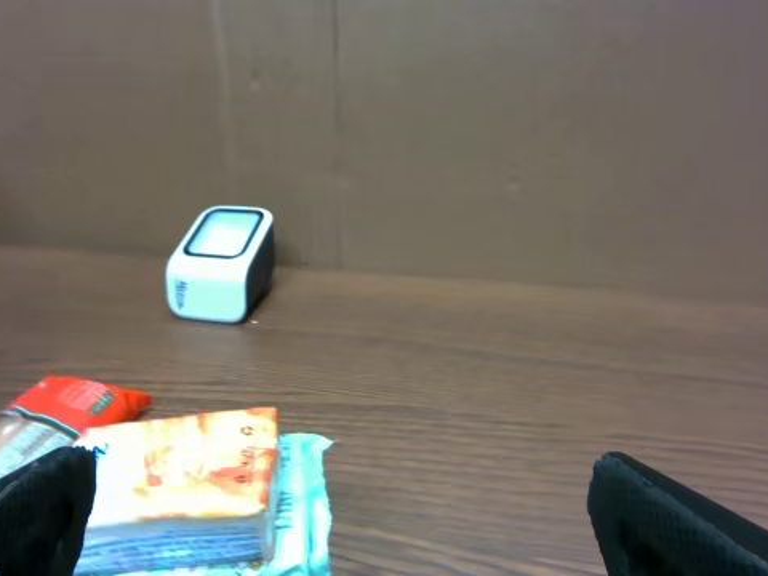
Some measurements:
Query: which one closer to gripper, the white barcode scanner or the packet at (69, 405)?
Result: The packet
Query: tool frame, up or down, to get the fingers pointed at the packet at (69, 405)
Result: Down
